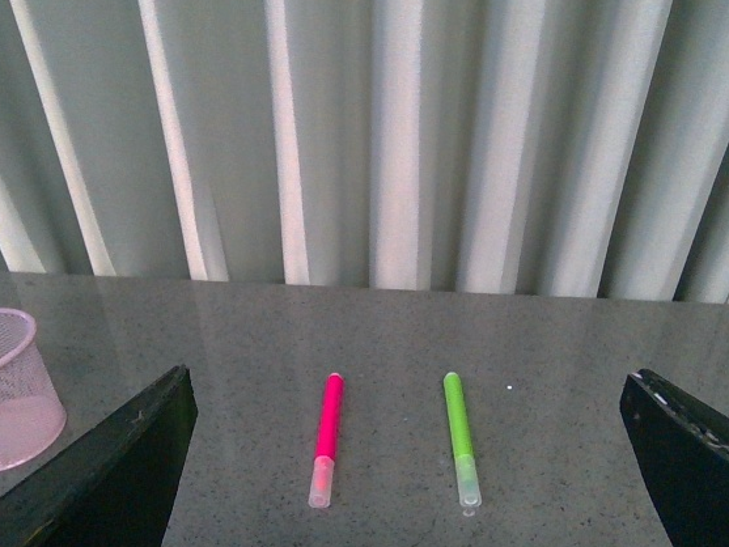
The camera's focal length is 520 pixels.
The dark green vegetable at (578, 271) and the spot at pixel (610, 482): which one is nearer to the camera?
This image doesn't seem to have a dark green vegetable in it.
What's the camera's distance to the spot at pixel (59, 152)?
Approximately 57.6 centimeters.
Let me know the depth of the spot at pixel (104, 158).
It's roughly 59.9 centimeters from the lens.
